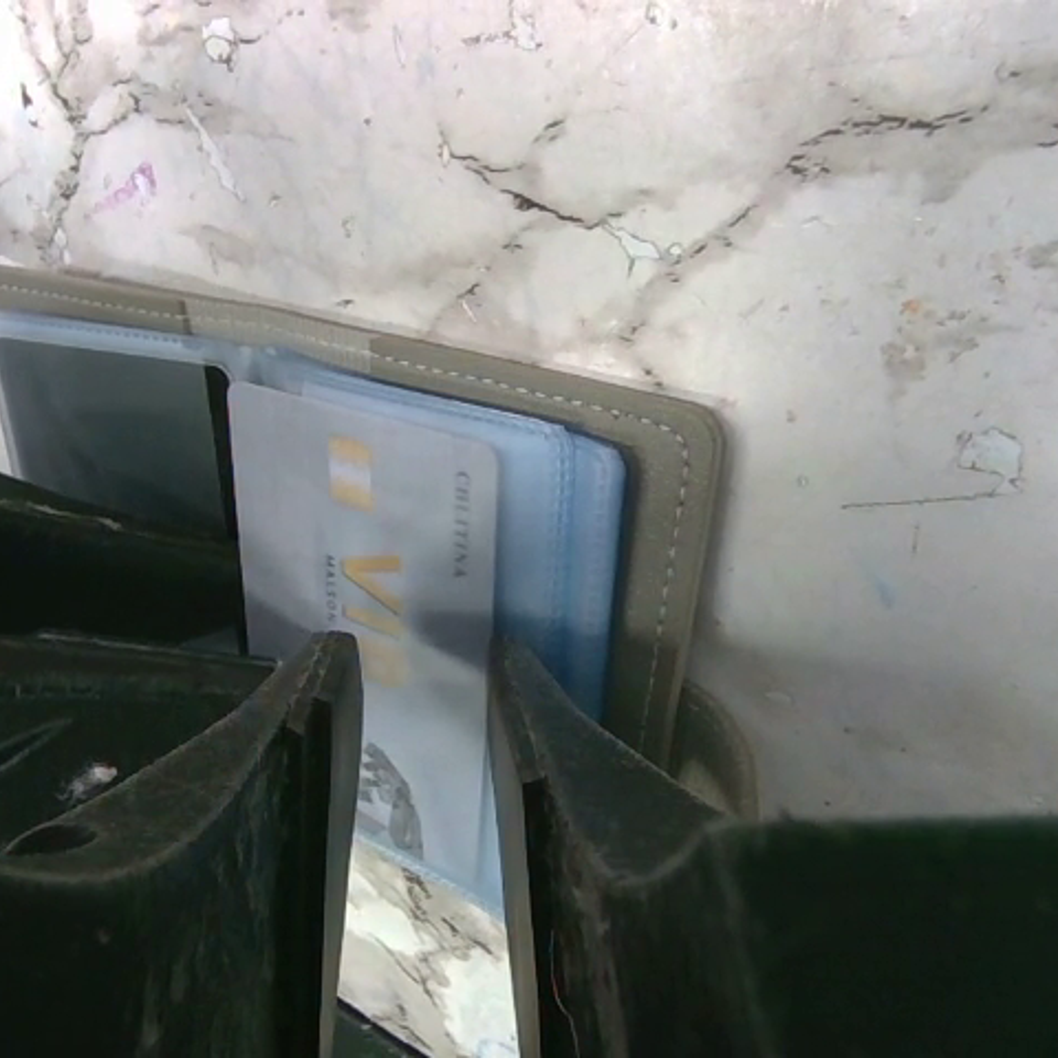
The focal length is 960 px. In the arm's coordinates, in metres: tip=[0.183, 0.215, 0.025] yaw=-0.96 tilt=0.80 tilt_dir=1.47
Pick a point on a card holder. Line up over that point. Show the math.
Card holder: at (662, 430)
Spot straight below the gripper: (451, 639)
Offset right in the image ≈ 0.031 m
Offset up in the image ≈ 0.038 m
Image right, in the arm's axes = (cos(yaw), sin(yaw)) = (cos(-0.96), sin(-0.96)) = (0.574, -0.819)
Image up, in the arm's axes = (-sin(yaw), cos(yaw)) = (0.819, 0.574)
Move = offset right × image right + offset up × image up = 0.031 × (0.574, -0.819) + 0.038 × (0.819, 0.574) = (0.049, -0.004) m
New position = tip + move = (0.183, 0.215) + (0.049, -0.004) = (0.232, 0.211) m
Distance to move = √(0.049² + (-0.004)²) = 0.049 m
Lined up before moving (within 0.02 m)? 0.049 ≥ 0.02, so no
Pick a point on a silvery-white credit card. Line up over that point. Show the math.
Silvery-white credit card: at (364, 490)
Spot straight below the gripper: (451, 639)
Offset right in the image ≈ -0.018 m
Offset up in the image ≈ 0.022 m
Image right, in the arm's axes = (cos(yaw), sin(yaw)) = (cos(-0.96), sin(-0.96)) = (0.574, -0.819)
Image up, in the arm's axes = (-sin(yaw), cos(yaw)) = (0.819, 0.574)
Move = offset right × image right + offset up × image up = -0.018 × (0.574, -0.819) + 0.022 × (0.819, 0.574) = (0.008, 0.027) m
New position = tip + move = (0.183, 0.215) + (0.008, 0.027) = (0.191, 0.242) m
Distance to move = √(0.008² + 0.027²) = 0.028 m
Lined up before moving (within 0.02 m)? 0.028 ≥ 0.02, so no
